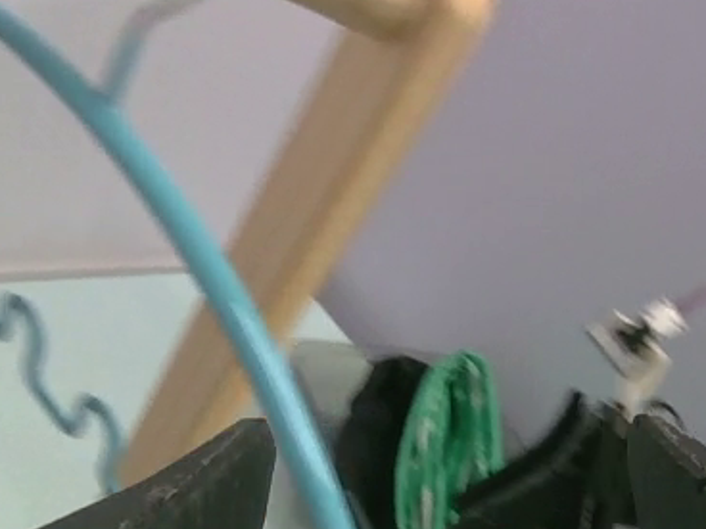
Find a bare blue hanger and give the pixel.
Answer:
[244,321]

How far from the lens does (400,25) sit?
0.232 metres

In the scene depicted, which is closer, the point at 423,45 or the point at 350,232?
the point at 423,45

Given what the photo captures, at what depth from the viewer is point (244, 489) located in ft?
0.434

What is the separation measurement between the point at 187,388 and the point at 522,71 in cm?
76.8

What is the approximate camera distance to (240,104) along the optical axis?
94.0cm

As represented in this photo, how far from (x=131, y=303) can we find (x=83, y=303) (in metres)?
0.058

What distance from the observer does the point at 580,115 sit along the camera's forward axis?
0.916 meters

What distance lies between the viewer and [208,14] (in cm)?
82.7

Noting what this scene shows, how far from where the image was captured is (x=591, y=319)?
90.9cm

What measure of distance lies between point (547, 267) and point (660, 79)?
0.857 feet

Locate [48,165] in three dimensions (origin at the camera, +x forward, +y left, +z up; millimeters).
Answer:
(842, 312, 100)

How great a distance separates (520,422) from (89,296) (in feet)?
1.836

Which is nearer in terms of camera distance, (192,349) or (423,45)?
(423,45)

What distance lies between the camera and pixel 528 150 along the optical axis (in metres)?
0.967

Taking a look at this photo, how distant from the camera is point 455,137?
1.041 meters

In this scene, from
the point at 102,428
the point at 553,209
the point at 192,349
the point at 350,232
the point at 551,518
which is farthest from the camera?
the point at 553,209

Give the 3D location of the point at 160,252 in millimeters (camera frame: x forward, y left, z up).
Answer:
(1036, 250, 14)
